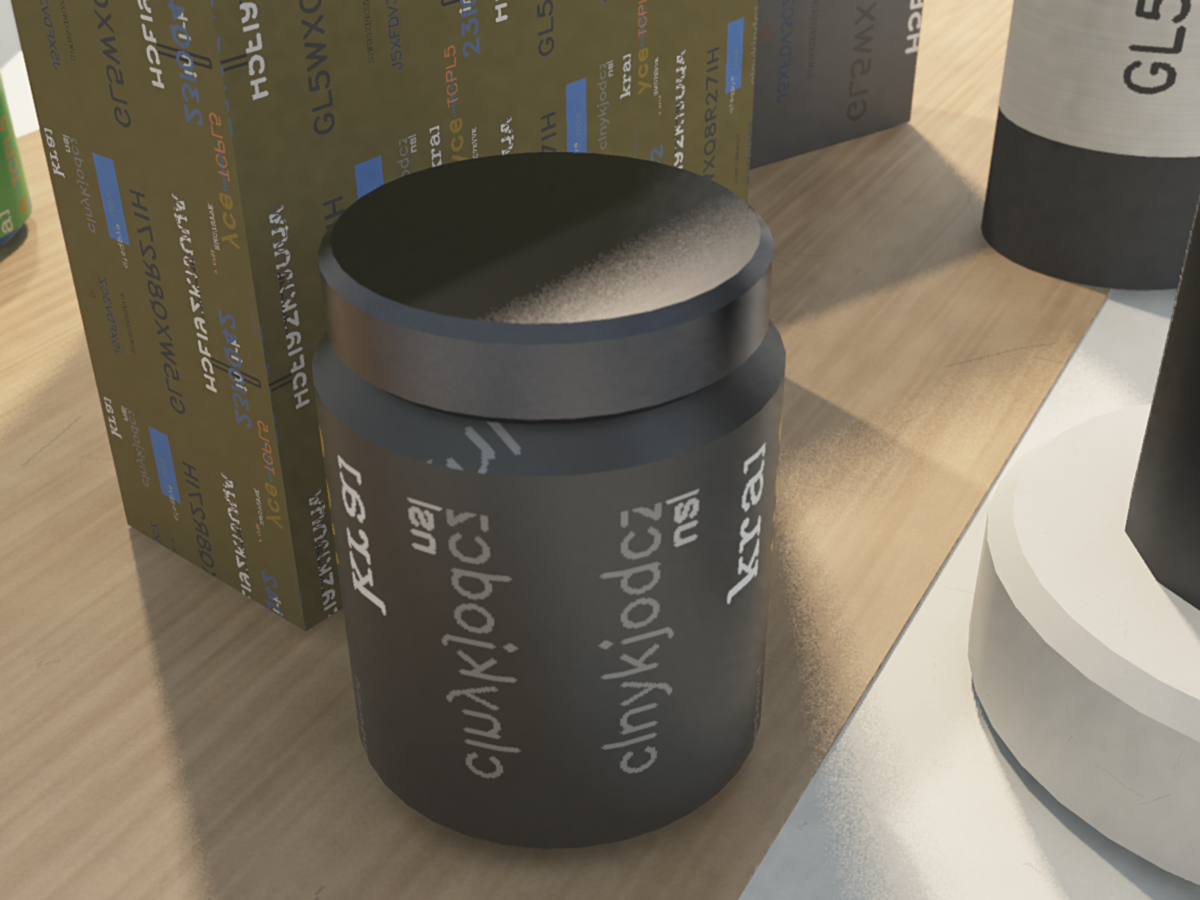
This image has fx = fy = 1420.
Depth of the surface at (398, 479) from the viewer?
Roughly 19.4 centimeters.
Depth of the surface at (490, 713) from the viewer?
Roughly 21.0 centimeters.
Depth of the surface at (22, 111) from the viewer?
Roughly 55.3 centimeters.
Depth of the surface at (395, 533) from the viewer?
Roughly 20.0 centimeters.
Depth of the jar seen at (552, 488) from the viewer?
Roughly 18.8 centimeters.
Depth of the surface at (905, 551) from the viewer?
Roughly 30.1 centimeters.
So which is further, the surface at (150, 537) or the surface at (1194, 318)?
The surface at (150, 537).
